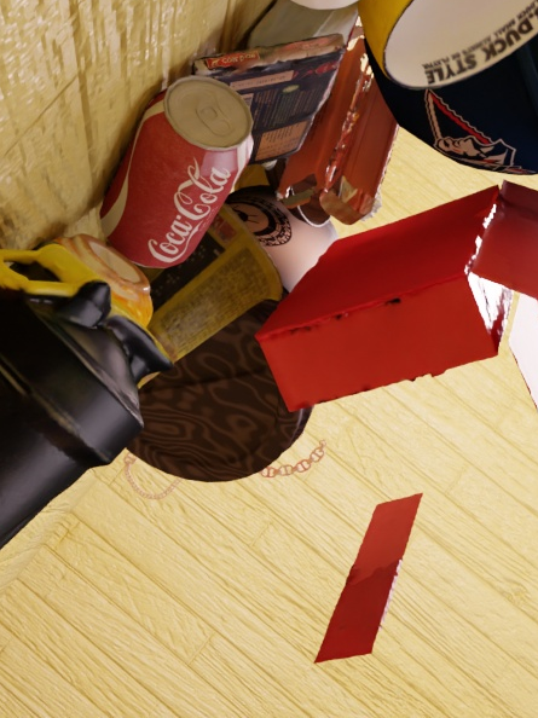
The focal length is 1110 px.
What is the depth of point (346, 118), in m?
0.794
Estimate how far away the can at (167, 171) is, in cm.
53.9
